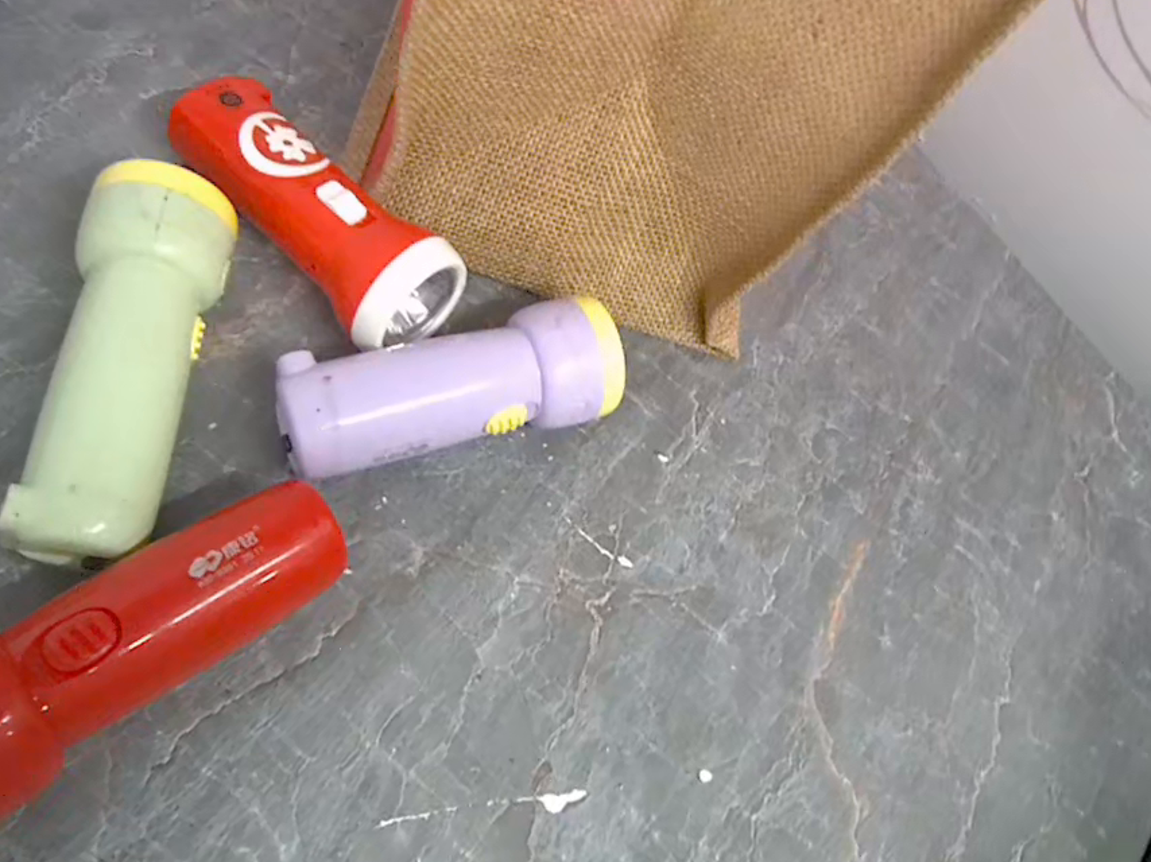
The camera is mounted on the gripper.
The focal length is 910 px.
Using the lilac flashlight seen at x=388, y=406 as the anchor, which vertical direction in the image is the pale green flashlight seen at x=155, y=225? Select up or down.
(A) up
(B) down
A
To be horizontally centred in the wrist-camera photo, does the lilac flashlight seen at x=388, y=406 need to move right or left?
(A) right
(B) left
A
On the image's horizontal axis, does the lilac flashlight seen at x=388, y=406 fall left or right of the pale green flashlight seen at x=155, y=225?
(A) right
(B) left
A
